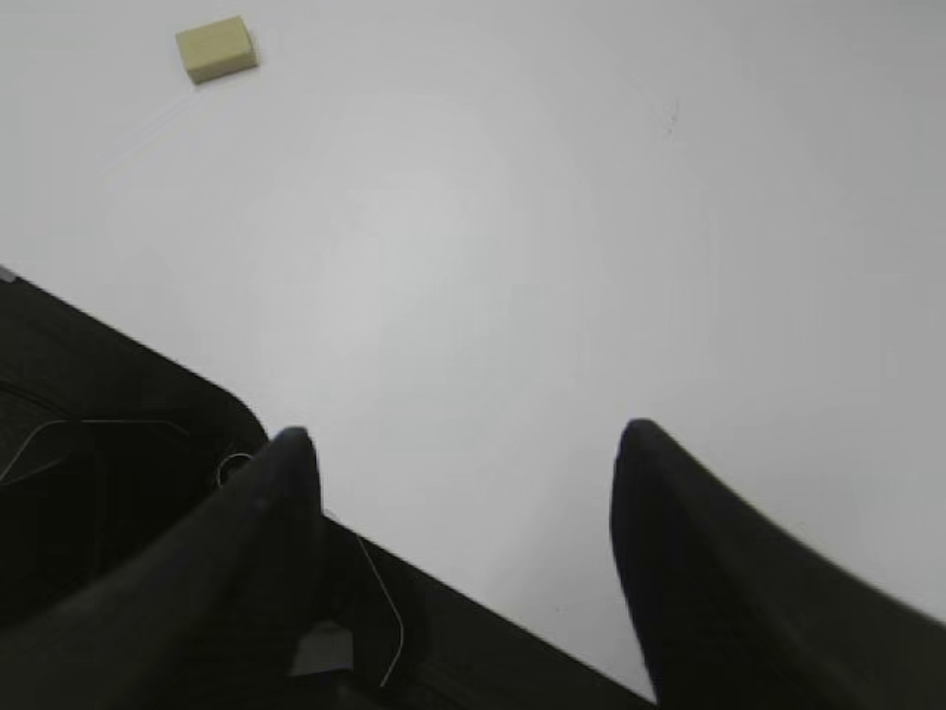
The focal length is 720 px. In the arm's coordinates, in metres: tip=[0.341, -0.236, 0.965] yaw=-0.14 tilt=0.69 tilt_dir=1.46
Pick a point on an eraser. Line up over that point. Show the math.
Eraser: pixel (218, 48)
Spot straight below the gripper: (472, 505)
Error right in the picture ≈ -0.114 m
Error up in the picture ≈ 0.205 m
Picture right, in the arm's axes = (cos(yaw), sin(yaw)) = (cos(-0.14), sin(-0.14)) = (0.990, -0.140)
Picture up, in the arm's axes = (-sin(yaw), cos(yaw)) = (0.140, 0.990)
Move = error right × picture right + error up × picture up = -0.114 × (0.990, -0.140) + 0.205 × (0.140, 0.990) = (-0.084, 0.219) m
Goal = tip + move = (0.341, -0.236) + (-0.084, 0.219) = (0.257, -0.017) m
Length of the move = √((-0.084)² + 0.219²) = 0.235 m
Lined up to begin with (within 0.02 m)? 0.235 ≥ 0.02, so no
